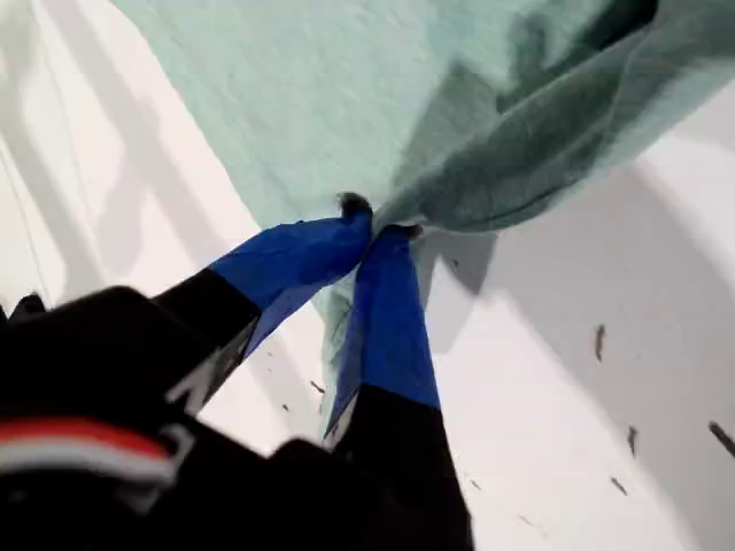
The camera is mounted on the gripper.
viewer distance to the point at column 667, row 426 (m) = 0.200
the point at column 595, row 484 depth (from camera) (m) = 0.225
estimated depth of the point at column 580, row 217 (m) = 0.200
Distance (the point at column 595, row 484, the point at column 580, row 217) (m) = 0.107
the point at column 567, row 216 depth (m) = 0.203
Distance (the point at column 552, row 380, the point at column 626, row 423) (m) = 0.029
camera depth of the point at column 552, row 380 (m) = 0.225
